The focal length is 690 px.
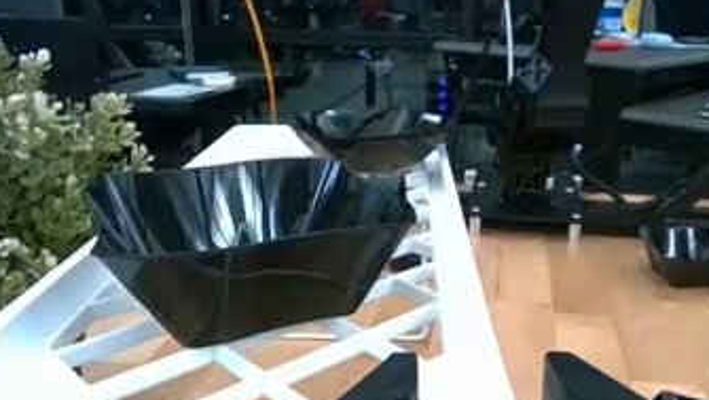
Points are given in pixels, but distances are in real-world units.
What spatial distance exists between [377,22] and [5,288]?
122.72 inches

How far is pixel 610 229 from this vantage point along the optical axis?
73.2 cm

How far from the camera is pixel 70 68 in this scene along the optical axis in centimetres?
178.8

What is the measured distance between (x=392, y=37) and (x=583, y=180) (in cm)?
258.3

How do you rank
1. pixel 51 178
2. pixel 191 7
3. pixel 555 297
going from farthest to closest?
pixel 191 7 → pixel 555 297 → pixel 51 178

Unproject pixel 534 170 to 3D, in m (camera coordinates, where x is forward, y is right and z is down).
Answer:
(0.731, 0.195, -0.031)

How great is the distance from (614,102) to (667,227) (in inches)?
24.19

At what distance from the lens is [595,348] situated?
482mm

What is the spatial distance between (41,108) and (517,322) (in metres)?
0.365

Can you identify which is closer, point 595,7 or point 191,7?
point 595,7

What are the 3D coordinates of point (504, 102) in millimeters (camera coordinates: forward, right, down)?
(726, 161, -102)

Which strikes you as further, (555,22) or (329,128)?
(555,22)

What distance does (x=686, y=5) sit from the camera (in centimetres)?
173.6

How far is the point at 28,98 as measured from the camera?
308 millimetres

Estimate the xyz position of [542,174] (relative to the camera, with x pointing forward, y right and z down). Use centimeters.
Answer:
(73.1, 20.5, -2.7)

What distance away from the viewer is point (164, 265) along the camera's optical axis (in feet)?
0.591

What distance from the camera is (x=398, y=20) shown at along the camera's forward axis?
3.267 m

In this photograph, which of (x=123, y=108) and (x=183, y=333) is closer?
(x=183, y=333)

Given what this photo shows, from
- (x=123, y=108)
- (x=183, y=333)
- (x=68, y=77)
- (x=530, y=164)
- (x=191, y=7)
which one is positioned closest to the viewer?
(x=183, y=333)

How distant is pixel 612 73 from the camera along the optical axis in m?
1.192

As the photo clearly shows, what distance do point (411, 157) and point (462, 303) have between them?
18.9 cm

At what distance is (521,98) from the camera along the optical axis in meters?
0.700
